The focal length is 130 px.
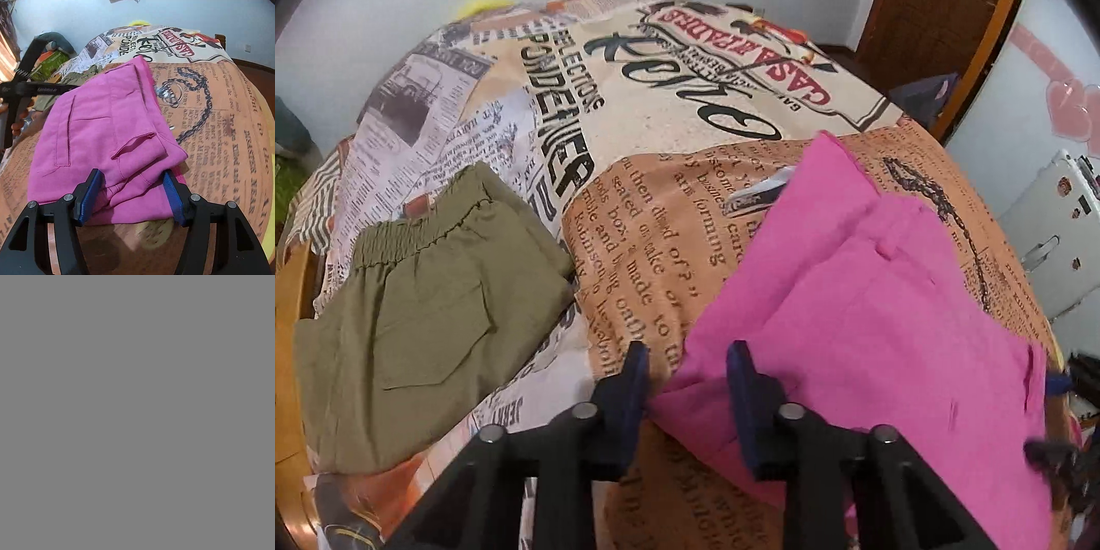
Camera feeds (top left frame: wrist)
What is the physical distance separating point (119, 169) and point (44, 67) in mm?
1651

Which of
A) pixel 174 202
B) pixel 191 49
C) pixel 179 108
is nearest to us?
pixel 174 202

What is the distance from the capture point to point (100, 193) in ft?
0.339

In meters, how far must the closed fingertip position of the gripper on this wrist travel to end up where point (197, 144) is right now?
0.083

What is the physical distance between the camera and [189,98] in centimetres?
18.9

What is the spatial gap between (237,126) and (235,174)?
0.070 meters

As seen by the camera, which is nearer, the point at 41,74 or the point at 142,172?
the point at 142,172

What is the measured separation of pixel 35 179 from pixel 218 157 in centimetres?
20.4

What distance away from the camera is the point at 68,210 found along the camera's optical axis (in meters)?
0.059

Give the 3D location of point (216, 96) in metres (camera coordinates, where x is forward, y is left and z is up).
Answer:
(0.170, -0.123, 0.063)

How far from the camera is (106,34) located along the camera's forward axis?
51.9 centimetres

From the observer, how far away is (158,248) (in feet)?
0.258

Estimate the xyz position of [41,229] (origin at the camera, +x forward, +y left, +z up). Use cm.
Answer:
(4.5, 5.4, -5.2)

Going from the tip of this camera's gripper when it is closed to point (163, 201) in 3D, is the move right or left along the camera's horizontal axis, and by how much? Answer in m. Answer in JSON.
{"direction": "right", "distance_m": 0.028}

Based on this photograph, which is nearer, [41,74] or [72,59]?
[72,59]

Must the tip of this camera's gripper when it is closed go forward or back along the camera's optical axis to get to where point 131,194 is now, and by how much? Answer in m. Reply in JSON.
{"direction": "back", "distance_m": 0.022}

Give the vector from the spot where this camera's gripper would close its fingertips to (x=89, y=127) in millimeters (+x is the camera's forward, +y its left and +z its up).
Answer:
(8, 48, 50)

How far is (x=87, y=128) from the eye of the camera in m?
0.136

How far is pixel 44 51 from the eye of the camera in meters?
1.035

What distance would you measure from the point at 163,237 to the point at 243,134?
152 mm

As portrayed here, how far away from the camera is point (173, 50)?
31.5 centimetres

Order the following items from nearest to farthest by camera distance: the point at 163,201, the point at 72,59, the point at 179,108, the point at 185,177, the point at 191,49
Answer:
the point at 163,201 < the point at 185,177 < the point at 179,108 < the point at 191,49 < the point at 72,59

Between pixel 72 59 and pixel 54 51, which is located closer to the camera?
pixel 72 59

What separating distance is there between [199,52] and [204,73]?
12.9cm

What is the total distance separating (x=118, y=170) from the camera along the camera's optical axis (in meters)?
0.110

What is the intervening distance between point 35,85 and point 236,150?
289 millimetres

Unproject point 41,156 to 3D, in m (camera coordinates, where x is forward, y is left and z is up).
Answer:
(0.120, 0.111, -0.022)
